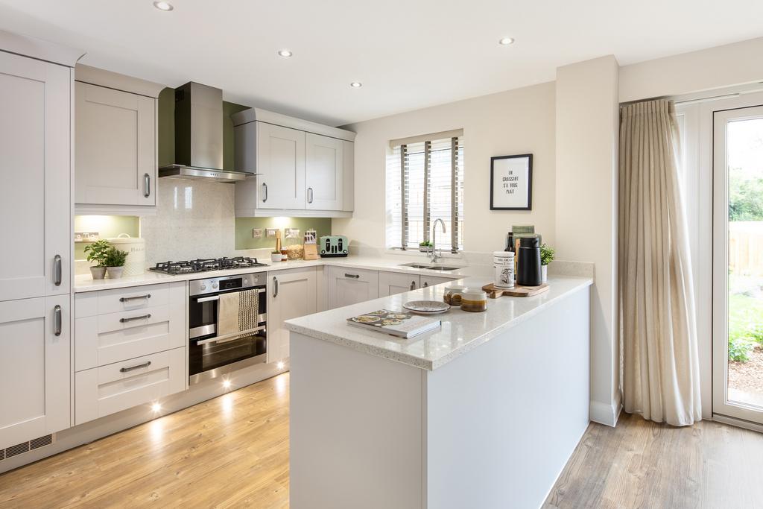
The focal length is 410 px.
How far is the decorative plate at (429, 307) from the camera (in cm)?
179.5
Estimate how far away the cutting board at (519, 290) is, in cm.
218.0
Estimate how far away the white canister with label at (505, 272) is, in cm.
229.5
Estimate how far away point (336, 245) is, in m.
4.379
